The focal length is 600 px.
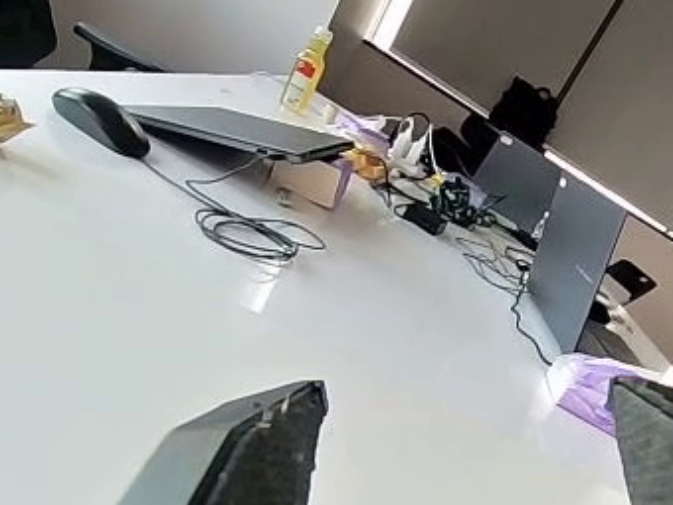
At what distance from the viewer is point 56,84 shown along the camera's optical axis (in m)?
0.807

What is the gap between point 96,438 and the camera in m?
0.317

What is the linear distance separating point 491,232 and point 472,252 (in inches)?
13.19

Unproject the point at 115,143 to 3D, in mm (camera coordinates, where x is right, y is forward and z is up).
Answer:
(-220, 702, 105)

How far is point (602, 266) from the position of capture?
778 mm

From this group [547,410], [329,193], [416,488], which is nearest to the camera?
[416,488]

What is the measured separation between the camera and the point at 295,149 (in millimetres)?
799

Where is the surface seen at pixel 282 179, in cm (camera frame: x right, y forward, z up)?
(-7.2, 91.0, 10.0)

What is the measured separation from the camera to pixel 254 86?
1.499 meters

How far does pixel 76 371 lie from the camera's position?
35.8 centimetres

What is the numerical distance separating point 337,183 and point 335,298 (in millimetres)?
311

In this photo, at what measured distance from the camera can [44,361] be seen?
0.356 metres

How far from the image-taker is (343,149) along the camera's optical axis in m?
0.986

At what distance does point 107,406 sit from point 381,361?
0.259 metres

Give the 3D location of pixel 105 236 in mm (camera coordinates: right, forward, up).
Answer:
(-176, 523, 8)

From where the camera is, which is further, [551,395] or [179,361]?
[551,395]

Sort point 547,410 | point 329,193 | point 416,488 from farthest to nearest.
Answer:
point 329,193
point 547,410
point 416,488

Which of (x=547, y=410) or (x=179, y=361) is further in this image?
(x=547, y=410)

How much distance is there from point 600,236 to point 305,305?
0.469 metres

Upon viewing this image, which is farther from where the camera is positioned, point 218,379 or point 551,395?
point 551,395

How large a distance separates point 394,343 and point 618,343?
648mm

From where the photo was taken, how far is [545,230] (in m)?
1.046

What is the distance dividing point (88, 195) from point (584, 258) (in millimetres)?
632
